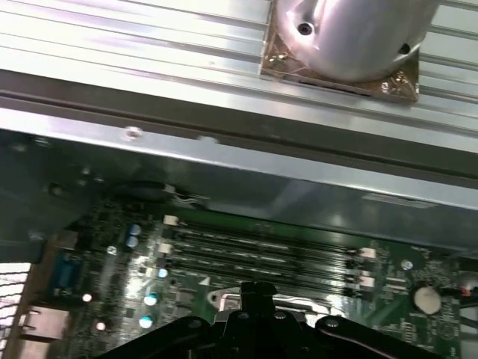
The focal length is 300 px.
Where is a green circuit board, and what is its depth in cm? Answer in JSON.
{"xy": [176, 257], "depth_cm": 21.9}
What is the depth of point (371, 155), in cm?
9.1
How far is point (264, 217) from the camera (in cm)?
22.8
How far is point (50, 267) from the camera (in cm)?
20.1
